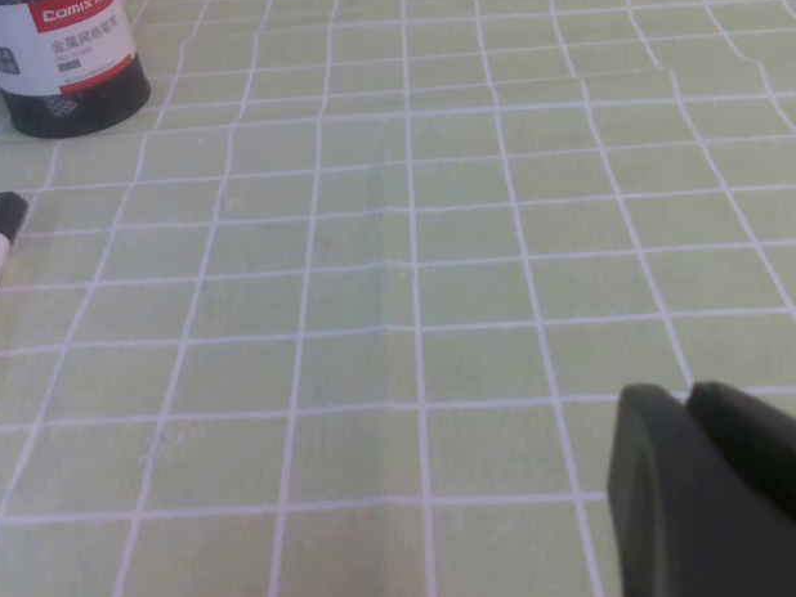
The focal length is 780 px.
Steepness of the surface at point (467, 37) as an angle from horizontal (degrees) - 0°
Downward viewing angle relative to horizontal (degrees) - 42°
